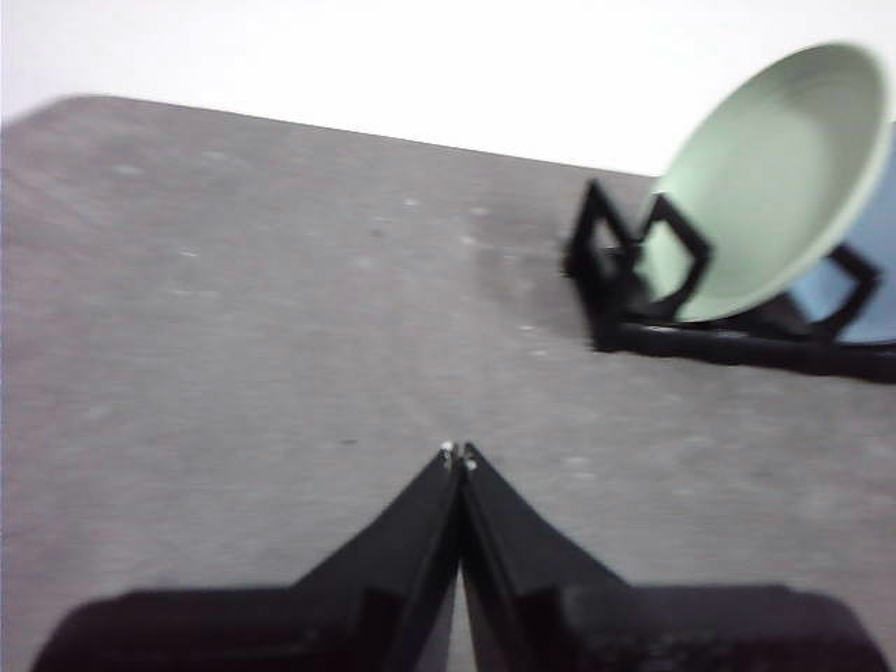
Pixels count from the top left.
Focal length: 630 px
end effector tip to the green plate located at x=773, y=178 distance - 40 centimeters
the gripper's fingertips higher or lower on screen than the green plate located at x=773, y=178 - lower
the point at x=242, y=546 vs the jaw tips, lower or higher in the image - lower
